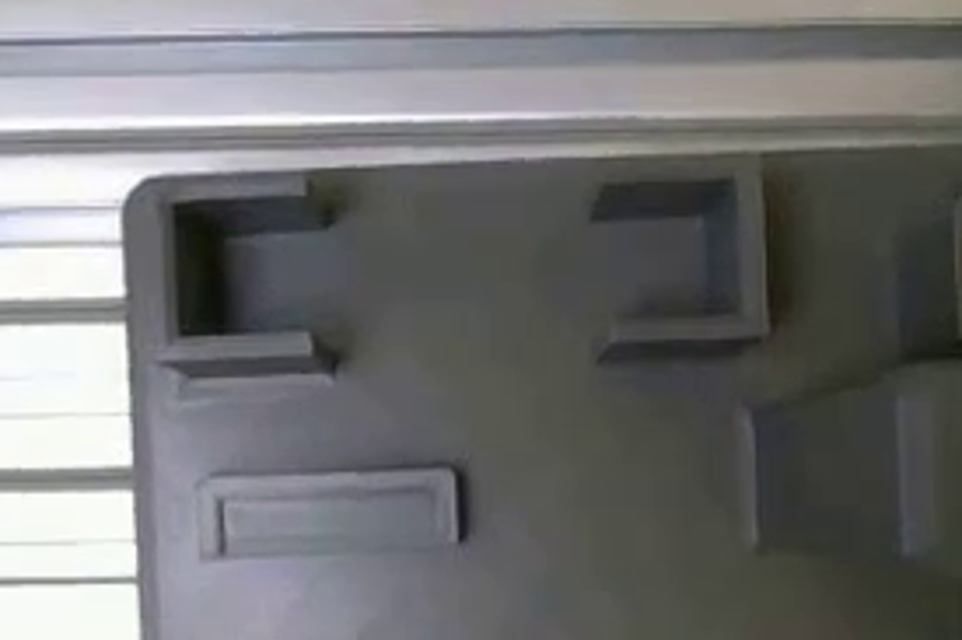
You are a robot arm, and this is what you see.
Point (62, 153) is 0.0 cm above the table.
